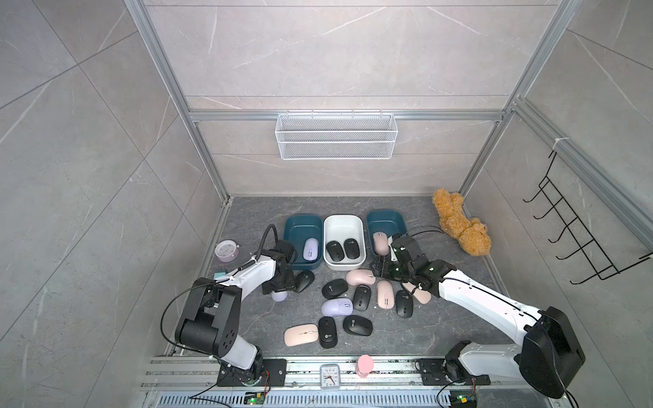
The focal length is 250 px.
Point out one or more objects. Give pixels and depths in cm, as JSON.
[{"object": "white square desk clock", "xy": [330, 374], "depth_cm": 73.4}, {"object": "pink mouse", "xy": [385, 294], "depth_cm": 87.6}, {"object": "black wire hook rack", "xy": [601, 267], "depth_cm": 59.5}, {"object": "black mouse", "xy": [353, 324], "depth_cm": 81.7}, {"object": "black mouse", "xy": [403, 298], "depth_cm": 87.3}, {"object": "white storage box", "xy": [345, 239], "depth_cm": 104.7}]
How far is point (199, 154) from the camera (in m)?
1.041
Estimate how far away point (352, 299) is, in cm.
88.3
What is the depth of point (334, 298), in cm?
88.5
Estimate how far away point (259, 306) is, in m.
0.889
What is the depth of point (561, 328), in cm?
42.4
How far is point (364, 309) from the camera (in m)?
0.872
